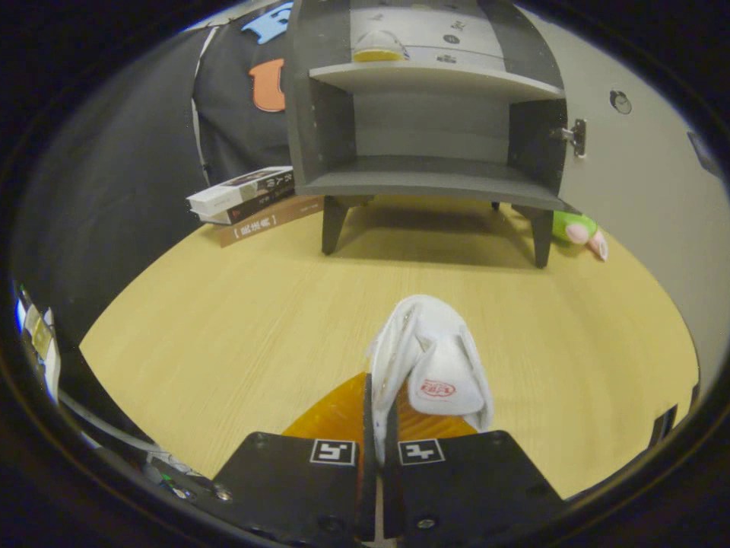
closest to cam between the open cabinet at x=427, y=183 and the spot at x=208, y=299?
It looks like the open cabinet at x=427, y=183 is nearer.
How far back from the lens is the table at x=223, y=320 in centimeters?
About 27.0 cm.
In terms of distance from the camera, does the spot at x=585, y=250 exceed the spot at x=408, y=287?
Yes.
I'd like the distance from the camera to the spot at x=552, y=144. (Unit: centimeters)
22.0 cm, roughly.
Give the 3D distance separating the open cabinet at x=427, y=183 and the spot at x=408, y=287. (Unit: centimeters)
My estimate is 14.4 cm.
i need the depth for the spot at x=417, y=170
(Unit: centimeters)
The depth is 32.8 cm.
